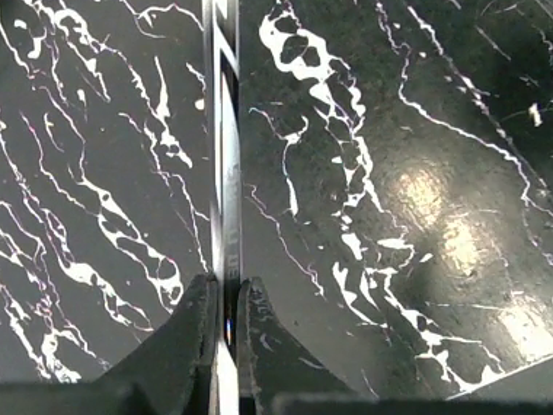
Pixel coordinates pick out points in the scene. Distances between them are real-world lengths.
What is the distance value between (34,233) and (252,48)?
22.2cm

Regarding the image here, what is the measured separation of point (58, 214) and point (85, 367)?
0.12 meters

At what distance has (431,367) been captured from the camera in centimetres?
28.0

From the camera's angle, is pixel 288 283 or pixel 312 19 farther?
pixel 288 283

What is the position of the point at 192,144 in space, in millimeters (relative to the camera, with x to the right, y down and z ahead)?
(-47, -35, 315)

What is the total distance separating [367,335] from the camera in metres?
0.29

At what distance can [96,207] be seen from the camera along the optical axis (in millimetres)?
362

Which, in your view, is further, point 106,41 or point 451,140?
point 106,41

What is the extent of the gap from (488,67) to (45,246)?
309mm

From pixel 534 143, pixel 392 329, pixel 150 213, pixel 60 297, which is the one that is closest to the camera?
pixel 534 143

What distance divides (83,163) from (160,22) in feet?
0.36

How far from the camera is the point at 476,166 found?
0.25 m

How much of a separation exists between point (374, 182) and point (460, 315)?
2.86 inches

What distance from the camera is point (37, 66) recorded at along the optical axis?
0.36 metres

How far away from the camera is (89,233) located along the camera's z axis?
1.219ft

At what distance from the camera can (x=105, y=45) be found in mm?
329

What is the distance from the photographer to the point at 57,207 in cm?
38.1

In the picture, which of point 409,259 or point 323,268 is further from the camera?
point 323,268

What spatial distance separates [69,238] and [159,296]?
0.271ft

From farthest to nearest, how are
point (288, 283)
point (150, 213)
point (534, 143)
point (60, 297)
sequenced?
point (60, 297) > point (150, 213) > point (288, 283) > point (534, 143)

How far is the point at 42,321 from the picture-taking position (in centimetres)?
41.8

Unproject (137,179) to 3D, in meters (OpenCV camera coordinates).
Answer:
(-0.085, -0.017, 0.341)

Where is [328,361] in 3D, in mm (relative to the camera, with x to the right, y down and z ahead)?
(8, 24, 89)
